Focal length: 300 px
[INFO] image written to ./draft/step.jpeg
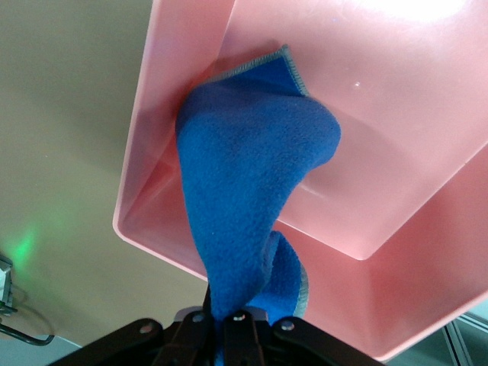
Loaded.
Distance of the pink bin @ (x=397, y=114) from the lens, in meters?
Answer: 0.231 meters.
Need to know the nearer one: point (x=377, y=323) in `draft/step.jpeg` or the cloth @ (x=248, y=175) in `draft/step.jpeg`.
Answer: The cloth @ (x=248, y=175) in `draft/step.jpeg`.
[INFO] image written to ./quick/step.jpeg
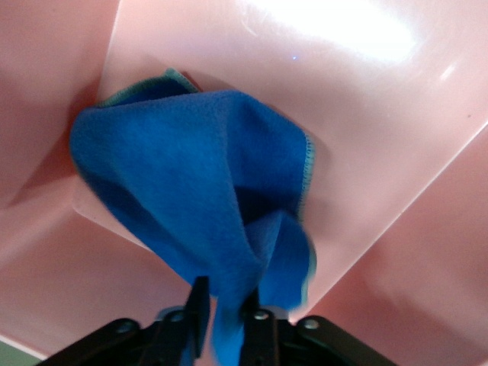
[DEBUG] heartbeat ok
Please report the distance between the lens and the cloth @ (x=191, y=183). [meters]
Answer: 0.144 meters.
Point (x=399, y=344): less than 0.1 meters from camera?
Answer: No.
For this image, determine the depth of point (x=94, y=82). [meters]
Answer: 0.191 meters.
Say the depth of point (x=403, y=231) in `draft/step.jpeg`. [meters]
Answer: 0.275 meters.
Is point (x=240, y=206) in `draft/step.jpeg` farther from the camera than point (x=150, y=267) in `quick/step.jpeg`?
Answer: No.
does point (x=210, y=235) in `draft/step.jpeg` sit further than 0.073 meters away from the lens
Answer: Yes.
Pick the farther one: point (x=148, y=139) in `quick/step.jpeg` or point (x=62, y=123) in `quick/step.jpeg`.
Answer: Point (x=62, y=123) in `quick/step.jpeg`.
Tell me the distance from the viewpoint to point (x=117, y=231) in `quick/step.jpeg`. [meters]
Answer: 0.246 meters.
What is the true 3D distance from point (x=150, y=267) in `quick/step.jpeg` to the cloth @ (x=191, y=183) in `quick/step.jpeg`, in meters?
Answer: 0.127 meters.
